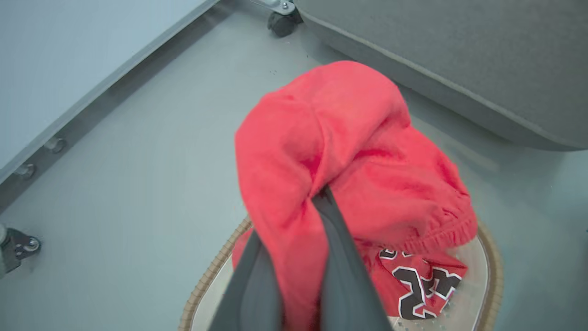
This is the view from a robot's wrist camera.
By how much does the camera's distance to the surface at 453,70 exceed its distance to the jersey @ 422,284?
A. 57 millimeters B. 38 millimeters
A
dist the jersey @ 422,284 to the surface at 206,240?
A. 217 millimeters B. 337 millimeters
B
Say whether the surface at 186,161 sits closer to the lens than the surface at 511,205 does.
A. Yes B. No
B
